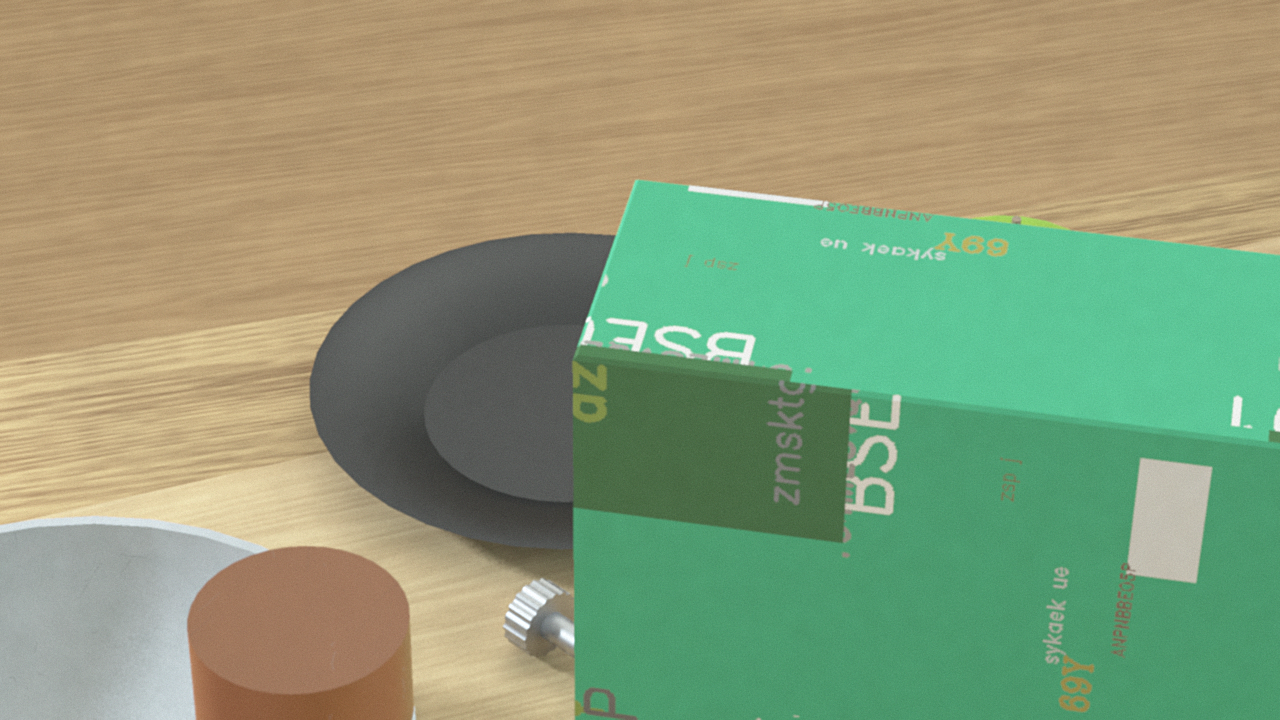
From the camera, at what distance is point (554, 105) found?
2.757 metres

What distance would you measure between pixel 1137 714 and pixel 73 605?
32.1 cm

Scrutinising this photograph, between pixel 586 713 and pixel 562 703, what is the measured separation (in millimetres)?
191

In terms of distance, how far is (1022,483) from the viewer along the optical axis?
0.642 meters

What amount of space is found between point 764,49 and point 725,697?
2.162 metres

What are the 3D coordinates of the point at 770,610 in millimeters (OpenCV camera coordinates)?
(25, 49, 673)

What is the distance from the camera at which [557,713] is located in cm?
88.6

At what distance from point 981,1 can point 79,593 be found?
6.829 ft

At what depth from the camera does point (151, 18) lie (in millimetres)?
2856

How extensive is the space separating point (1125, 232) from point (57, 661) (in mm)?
366

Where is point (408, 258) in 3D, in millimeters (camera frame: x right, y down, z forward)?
(-173, -76, 2590)

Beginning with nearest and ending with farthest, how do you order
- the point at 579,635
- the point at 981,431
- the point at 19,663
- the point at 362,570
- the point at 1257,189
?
the point at 362,570 → the point at 981,431 → the point at 579,635 → the point at 19,663 → the point at 1257,189

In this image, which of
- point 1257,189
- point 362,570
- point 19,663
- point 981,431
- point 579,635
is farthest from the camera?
point 1257,189

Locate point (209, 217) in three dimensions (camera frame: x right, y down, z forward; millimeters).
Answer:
(-328, -108, 2631)

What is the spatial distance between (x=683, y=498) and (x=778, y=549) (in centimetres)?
2.1

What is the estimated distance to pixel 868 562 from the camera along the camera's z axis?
0.661m

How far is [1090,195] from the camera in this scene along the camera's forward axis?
8.737ft

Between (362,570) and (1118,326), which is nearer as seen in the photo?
(362,570)

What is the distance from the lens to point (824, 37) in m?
2.841

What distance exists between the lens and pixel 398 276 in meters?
1.012

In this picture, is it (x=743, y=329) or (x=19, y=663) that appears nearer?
(x=743, y=329)

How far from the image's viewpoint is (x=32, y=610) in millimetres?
881
